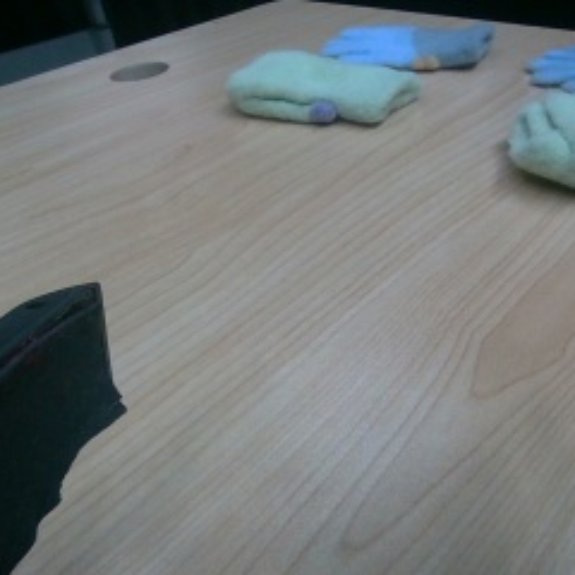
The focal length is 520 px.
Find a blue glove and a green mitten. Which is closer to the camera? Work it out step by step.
Blue glove: pixel (396, 46), depth ~ 39.6 cm
Green mitten: pixel (293, 87), depth ~ 31.9 cm
Comparison: 31.9 < 39.6
Closer: green mitten
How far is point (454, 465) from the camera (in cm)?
13.8
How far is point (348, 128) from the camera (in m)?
0.31
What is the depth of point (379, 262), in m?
0.21
